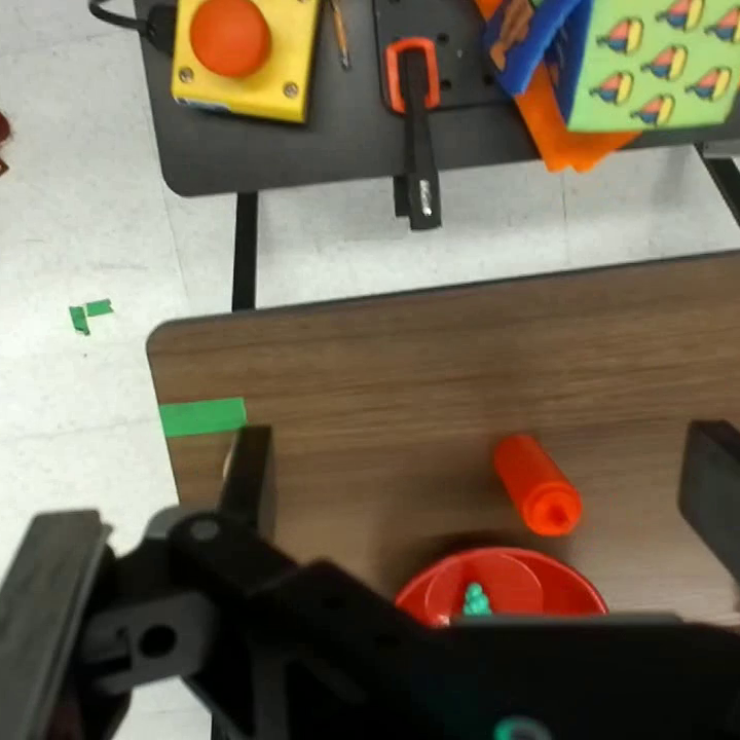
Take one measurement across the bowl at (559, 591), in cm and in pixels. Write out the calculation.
Real size ≈ 12.4 cm
Edges: (401, 589), (584, 578)
Size in the image = √((584 − 401)² + (589 − 578)²) = 183 px
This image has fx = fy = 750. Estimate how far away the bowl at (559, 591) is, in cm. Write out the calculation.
Distance = focal length × real size ÷ size in the image = 750 × 12.4 ÷ 183 = 50.8 cm
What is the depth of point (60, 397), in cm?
132.2
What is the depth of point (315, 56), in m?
0.45
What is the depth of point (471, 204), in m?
1.18
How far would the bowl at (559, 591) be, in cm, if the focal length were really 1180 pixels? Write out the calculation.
Distance = focal length × real size ÷ size in the image = 1180 × 12.4 ÷ 183 = 80.0 cm
